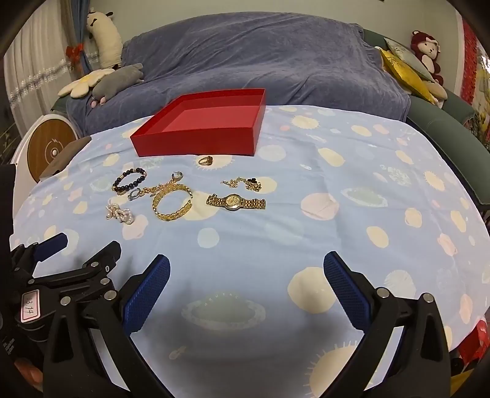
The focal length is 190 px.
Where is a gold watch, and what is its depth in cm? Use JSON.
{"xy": [232, 202], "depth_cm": 22.8}
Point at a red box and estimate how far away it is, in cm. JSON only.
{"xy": [222, 122], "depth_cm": 39.6}
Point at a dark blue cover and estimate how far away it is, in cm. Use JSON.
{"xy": [305, 60], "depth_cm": 92.7}
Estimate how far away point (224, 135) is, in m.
0.277
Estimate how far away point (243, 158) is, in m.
0.296
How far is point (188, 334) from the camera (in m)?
0.128
